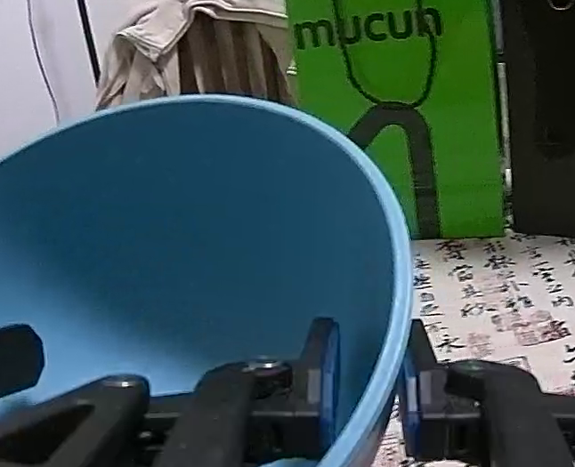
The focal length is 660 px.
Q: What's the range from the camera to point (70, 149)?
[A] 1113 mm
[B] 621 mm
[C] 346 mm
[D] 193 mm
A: [D]
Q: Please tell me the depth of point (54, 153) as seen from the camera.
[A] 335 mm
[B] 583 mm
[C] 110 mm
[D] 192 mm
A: [D]
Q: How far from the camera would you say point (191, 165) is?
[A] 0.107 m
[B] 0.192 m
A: [B]
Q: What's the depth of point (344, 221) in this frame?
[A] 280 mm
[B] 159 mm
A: [B]
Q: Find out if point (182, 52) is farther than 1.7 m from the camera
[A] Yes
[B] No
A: [B]
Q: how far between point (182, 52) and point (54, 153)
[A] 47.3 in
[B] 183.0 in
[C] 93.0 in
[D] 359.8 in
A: [A]
